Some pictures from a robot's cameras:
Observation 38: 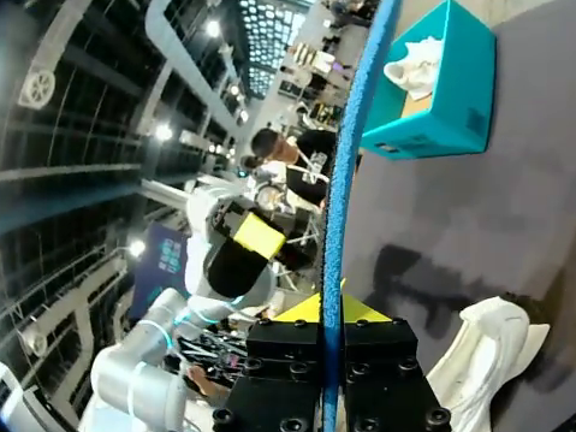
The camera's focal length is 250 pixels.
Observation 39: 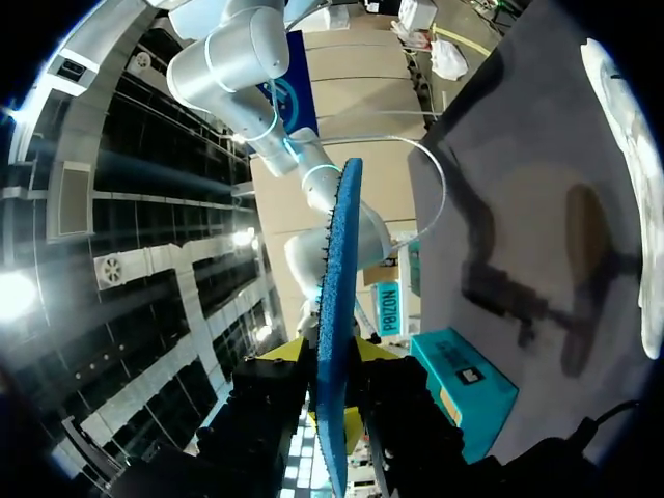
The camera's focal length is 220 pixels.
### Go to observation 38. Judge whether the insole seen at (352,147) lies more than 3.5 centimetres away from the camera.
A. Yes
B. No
A. Yes

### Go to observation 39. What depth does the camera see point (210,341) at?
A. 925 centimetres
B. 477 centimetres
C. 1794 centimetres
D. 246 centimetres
B. 477 centimetres

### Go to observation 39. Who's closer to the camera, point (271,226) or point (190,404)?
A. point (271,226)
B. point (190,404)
A. point (271,226)

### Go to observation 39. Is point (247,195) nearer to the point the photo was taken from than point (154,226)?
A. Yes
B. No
B. No

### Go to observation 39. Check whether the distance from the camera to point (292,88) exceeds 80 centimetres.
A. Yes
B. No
A. Yes

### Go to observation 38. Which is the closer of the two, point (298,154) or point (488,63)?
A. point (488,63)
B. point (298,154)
A. point (488,63)

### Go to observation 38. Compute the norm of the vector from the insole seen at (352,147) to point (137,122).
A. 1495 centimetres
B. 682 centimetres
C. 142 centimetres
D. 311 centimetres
B. 682 centimetres

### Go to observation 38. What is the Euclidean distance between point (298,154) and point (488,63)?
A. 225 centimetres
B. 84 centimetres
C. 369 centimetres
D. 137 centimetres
D. 137 centimetres

